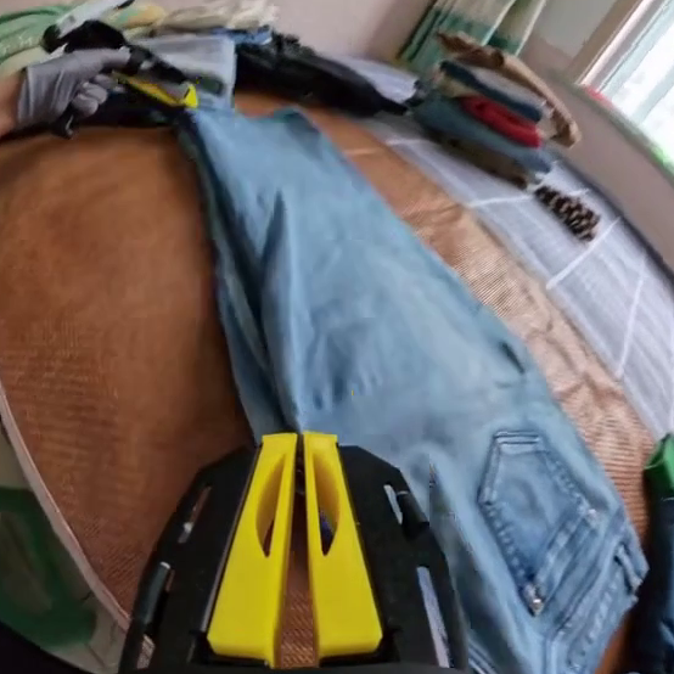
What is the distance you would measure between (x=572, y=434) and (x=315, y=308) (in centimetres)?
46.7

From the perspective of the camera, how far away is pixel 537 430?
1.521ft

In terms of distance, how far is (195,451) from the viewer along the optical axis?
30.4 cm

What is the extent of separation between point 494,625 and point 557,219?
4.628 feet

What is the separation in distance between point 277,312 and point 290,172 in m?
0.363

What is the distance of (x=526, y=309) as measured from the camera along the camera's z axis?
0.694 metres

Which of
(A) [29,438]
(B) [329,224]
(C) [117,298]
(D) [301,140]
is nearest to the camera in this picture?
(A) [29,438]

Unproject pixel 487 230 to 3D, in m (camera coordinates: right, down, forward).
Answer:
(0.371, -0.285, 0.836)

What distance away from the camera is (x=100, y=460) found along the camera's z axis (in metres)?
0.275

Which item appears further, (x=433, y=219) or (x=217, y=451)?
(x=433, y=219)

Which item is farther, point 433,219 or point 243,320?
point 433,219

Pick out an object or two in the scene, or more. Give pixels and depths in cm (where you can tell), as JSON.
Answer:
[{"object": "light blue jeans", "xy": [363, 312]}, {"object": "woven mat", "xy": [82, 336], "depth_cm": 34.0}]

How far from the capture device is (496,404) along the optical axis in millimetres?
460

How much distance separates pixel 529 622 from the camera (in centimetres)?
27.2

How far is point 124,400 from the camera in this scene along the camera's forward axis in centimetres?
31.3

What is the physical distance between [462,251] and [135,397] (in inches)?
26.28

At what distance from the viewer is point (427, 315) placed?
500mm

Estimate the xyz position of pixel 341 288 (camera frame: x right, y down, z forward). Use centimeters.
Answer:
(0.6, -6.2, 44.9)
